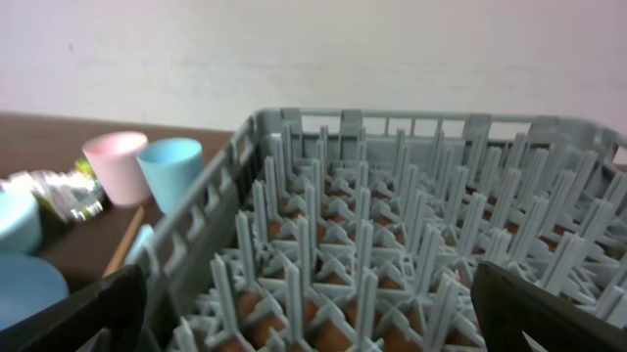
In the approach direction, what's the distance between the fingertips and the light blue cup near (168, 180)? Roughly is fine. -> about 268 mm
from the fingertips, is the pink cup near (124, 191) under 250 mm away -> no
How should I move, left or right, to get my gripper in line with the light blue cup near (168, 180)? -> left
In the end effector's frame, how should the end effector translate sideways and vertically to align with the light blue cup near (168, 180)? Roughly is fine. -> left 170 mm and down 92 mm
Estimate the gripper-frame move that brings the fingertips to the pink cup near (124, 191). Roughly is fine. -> left 245 mm, down 121 mm and forward 295 mm
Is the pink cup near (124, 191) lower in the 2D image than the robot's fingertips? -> no
